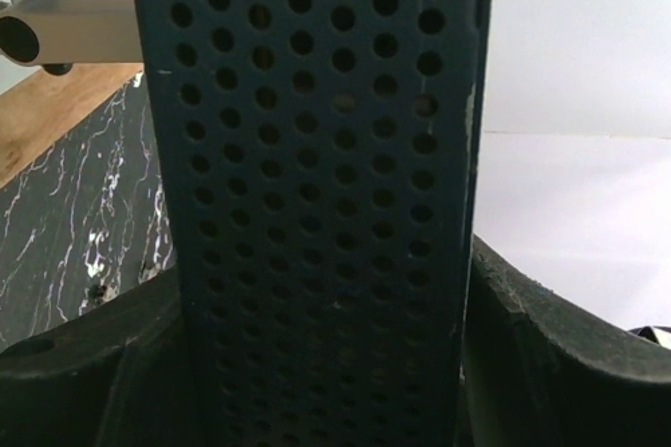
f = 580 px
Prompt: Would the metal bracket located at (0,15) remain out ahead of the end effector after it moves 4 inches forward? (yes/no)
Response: yes

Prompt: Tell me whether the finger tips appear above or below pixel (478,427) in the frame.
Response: In the frame, the finger tips are above pixel (478,427).

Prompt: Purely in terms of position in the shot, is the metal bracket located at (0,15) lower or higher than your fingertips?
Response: The metal bracket located at (0,15) is higher in the shot.

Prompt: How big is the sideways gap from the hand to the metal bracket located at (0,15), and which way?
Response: Roughly 7.6 inches to the left.

